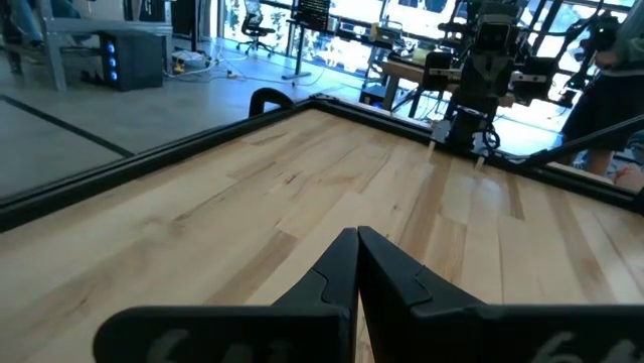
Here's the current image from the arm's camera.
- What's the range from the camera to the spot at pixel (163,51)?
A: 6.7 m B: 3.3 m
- B
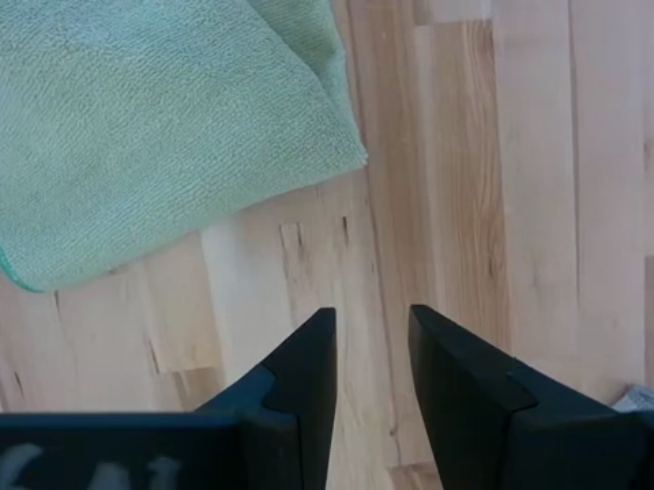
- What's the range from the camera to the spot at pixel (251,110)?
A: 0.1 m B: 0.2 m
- B
